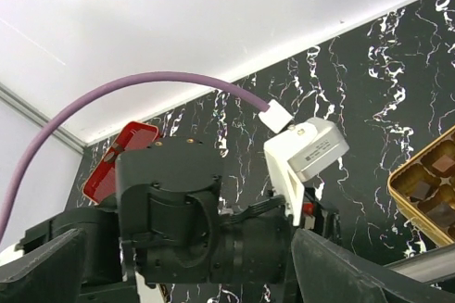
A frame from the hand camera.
Operator: Can you tell how far the chocolate at (441, 214) is from the camera? Reply in plain English.
Robot: It's roughly 41.1 centimeters from the lens.
Operator: How much lateral travel brings the tool tip in line with the chocolate at (441, 214)? Reply in plain English.
Robot: Roughly 28.7 centimeters to the right.
Operator: Is the compartmented box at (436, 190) leftwards compared to the claw?
Robot: Nope
Operator: If the hand keeps moving straight where it points, how far until the fingertips are level with the compartmented box? Reply in plain English.
Robot: About 19.2 centimeters along the axis.
